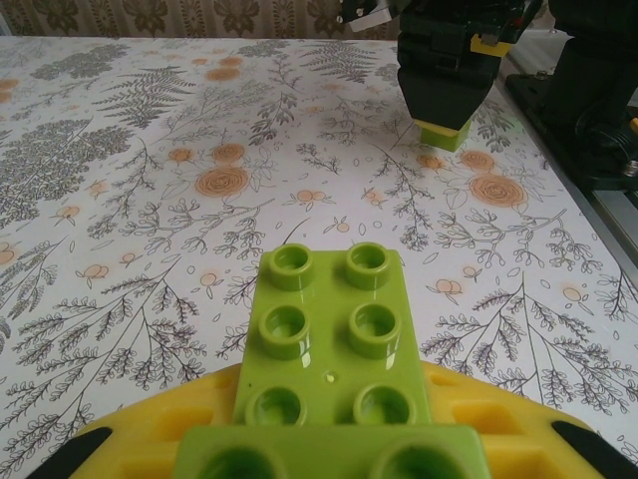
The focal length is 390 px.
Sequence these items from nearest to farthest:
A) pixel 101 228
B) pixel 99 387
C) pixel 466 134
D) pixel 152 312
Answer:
pixel 99 387 → pixel 152 312 → pixel 101 228 → pixel 466 134

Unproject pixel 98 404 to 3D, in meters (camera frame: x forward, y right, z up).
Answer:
(0.168, -0.098, -0.072)

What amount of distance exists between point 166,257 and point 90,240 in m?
0.056

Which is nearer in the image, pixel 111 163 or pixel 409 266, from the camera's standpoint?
pixel 409 266

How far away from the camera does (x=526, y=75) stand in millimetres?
427

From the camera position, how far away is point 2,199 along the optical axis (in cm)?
27.6

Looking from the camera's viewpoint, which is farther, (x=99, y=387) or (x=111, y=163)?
(x=111, y=163)

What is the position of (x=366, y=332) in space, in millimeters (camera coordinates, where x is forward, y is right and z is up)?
(76, 9, -18)

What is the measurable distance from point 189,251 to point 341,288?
6.98 inches

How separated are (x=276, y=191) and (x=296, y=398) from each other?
9.05 inches

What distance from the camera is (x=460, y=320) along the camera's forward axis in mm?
200

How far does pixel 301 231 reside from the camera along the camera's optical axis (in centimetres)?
25.0

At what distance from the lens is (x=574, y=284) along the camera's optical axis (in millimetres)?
217

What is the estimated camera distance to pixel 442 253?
0.773 ft

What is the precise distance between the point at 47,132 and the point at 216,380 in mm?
372

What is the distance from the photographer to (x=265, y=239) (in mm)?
245

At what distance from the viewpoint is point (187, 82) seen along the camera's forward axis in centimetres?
43.0
